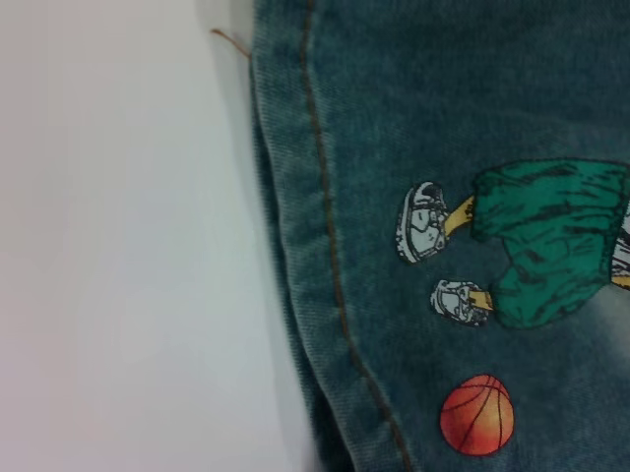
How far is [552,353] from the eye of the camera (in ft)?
0.689

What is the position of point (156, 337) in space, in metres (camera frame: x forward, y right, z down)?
(0.167, -0.042, 0.027)

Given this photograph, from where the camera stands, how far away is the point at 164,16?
161mm

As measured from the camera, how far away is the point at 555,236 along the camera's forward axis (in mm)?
208

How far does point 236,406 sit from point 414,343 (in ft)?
0.190

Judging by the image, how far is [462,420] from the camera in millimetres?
194

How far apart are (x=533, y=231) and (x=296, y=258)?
0.085 m

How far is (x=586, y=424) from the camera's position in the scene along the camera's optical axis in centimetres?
21.0

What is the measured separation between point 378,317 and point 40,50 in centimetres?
11.7

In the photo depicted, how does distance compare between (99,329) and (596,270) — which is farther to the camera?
(596,270)

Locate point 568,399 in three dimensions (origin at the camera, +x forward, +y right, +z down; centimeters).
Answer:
(20.8, 8.9, 5.6)

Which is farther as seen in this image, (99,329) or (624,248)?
(624,248)

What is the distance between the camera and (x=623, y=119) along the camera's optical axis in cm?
21.0

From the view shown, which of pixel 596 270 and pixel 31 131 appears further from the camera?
pixel 596 270

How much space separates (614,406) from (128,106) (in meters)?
0.191

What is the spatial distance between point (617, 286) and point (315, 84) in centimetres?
13.8

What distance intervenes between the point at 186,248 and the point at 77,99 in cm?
4.8

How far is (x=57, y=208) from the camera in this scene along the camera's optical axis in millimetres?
156

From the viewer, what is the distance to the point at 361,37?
0.173 metres

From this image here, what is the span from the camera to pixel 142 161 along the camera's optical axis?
0.162m

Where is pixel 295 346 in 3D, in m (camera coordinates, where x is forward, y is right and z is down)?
(0.180, -0.004, 0.033)
